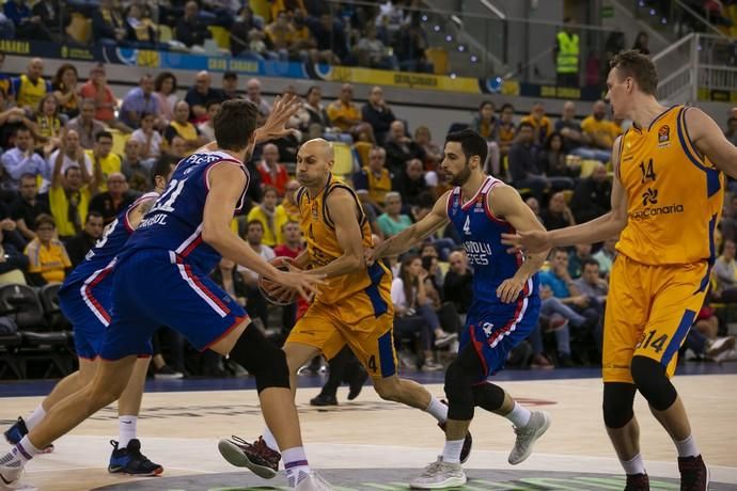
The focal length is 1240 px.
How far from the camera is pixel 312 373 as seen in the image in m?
15.0

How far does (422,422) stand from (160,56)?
11.2 meters

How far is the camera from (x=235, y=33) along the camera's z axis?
66.4 ft

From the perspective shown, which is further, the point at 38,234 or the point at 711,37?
the point at 711,37

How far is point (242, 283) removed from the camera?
1480 centimetres

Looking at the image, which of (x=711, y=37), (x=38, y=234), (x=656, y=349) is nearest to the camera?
(x=656, y=349)

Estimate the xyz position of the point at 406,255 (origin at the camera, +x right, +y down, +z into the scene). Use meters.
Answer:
(0.49, 0.13, 16.03)

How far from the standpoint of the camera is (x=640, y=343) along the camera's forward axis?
18.6ft

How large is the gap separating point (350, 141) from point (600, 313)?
465cm

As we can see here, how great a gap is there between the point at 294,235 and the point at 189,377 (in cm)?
213

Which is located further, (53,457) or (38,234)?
(38,234)

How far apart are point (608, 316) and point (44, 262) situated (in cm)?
918

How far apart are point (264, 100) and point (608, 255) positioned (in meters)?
5.90

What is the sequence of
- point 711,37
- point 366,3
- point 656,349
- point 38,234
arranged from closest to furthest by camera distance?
point 656,349 → point 38,234 → point 366,3 → point 711,37

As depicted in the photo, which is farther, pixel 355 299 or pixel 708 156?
pixel 355 299

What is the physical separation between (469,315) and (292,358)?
1136 millimetres

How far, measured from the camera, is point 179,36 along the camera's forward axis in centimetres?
1975

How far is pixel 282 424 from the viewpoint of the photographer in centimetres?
566

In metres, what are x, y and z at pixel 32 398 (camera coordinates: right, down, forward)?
(-3.03, 1.38, 11.20)

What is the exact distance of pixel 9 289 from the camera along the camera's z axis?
1323 centimetres

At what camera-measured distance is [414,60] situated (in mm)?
22406

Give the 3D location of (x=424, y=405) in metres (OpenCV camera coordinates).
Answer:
(0.35, 1.01, 7.81)

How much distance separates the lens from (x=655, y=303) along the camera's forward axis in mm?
5734
